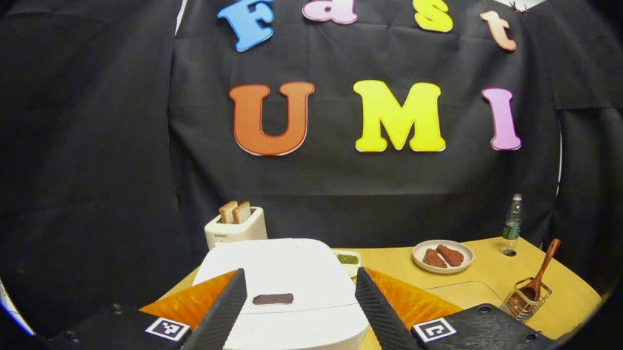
What's the camera depth reading for pixel (341, 149)?
0.786 metres.
What depth does the camera see pixel (433, 56) at?
0.704 metres.
What is the distance between the camera and pixel (215, 7)?
0.740 metres.
How far is pixel (341, 149) from pixel (215, 7)?
0.936 metres.
How far off is pixel (157, 41) from whoever took this picture?
0.638 metres.
depth from camera for pixel (256, 95)
0.793 metres.
How far does the camera sit from pixel (382, 63)?
0.740 metres.
the camera and pixel (127, 234) less than 1 metre apart? True or false?
True.
